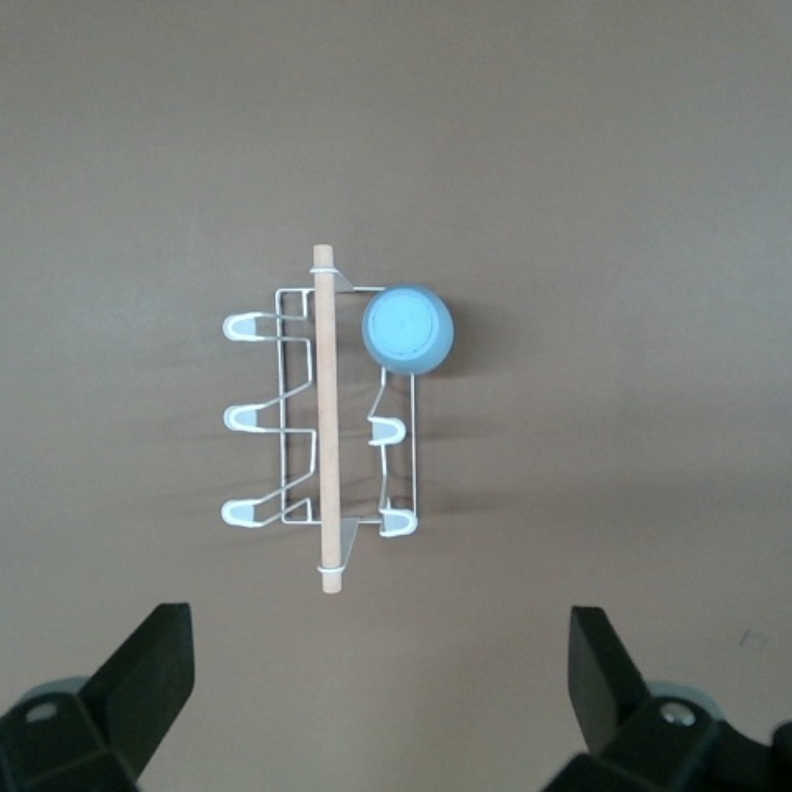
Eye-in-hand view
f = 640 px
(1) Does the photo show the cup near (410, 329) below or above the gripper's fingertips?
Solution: above
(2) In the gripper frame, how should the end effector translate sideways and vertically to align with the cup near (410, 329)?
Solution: 0.2 cm right, 8.9 cm up
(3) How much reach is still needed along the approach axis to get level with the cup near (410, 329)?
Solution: roughly 31.3 cm
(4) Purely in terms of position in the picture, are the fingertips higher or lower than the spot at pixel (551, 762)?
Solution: higher
